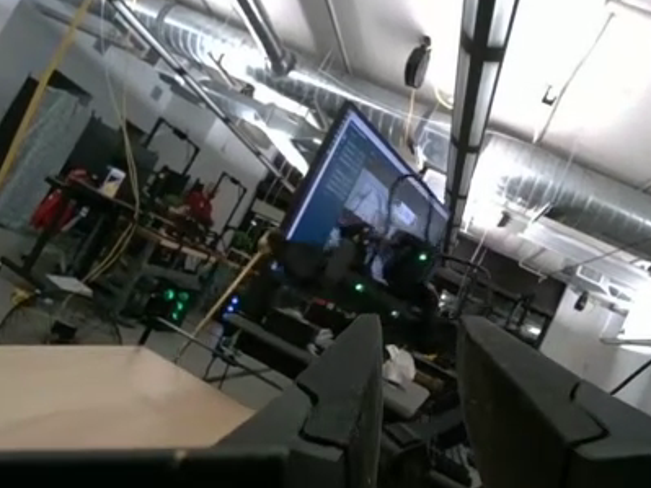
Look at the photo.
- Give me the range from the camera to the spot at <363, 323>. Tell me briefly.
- Roughly 10 cm.
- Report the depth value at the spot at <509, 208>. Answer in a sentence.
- Its depth is about 441 cm.
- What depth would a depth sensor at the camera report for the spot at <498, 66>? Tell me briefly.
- Roughly 230 cm.
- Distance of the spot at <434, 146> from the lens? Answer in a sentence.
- It's roughly 420 cm from the lens.
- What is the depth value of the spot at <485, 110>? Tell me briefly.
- Approximately 275 cm.
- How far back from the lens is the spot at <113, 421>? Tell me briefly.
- Roughly 38 cm.
